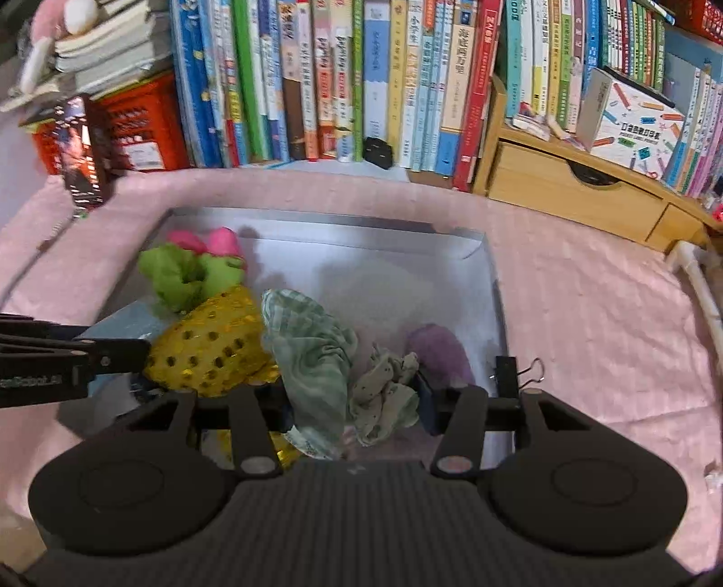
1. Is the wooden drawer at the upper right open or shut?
The wooden drawer is shut.
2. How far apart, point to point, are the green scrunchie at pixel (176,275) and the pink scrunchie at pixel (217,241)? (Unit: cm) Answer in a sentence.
The Euclidean distance from the green scrunchie at pixel (176,275) to the pink scrunchie at pixel (217,241) measures 5.2 centimetres.
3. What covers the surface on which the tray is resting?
The surface is covered with a pale pink cloth.
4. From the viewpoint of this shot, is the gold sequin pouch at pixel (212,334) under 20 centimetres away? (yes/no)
yes
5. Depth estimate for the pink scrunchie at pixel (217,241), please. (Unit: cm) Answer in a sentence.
The pink scrunchie at pixel (217,241) sits 24.6 centimetres from the camera.
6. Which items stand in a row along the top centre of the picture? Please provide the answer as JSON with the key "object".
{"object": "books"}
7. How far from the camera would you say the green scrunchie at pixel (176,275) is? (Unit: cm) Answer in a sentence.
The green scrunchie at pixel (176,275) sits 20.4 centimetres from the camera.
